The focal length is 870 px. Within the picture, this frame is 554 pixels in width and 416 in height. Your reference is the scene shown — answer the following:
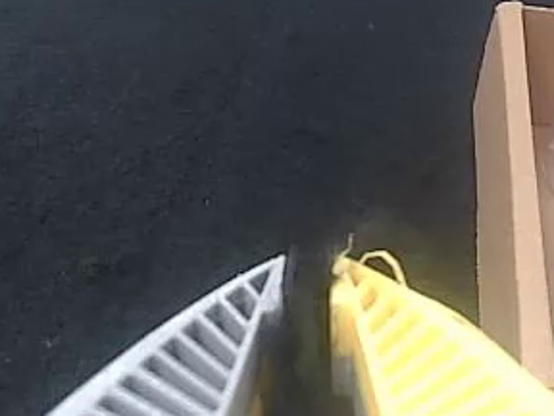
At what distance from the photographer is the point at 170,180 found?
1.013 feet

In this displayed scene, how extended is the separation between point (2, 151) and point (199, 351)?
0.738ft

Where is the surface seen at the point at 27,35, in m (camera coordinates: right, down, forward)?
(-0.100, -0.070, 0.362)

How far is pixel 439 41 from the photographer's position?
1.230 ft

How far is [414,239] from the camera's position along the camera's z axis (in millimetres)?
294

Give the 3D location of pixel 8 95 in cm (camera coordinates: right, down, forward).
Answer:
(-9.9, -4.2, 33.7)

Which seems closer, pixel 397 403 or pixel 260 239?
pixel 397 403

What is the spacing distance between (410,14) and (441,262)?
0.148 metres

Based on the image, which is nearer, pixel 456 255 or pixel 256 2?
pixel 456 255

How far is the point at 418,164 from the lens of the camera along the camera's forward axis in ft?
1.048

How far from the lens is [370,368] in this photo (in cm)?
11.3

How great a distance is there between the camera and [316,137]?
327mm

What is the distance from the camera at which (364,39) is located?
0.373 m

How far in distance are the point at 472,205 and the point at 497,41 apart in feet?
0.193

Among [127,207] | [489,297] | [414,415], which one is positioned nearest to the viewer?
[414,415]

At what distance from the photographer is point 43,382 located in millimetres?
254

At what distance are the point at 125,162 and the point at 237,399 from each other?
21.6 cm

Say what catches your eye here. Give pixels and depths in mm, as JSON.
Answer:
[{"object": "box", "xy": [506, 205], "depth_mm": 242}]
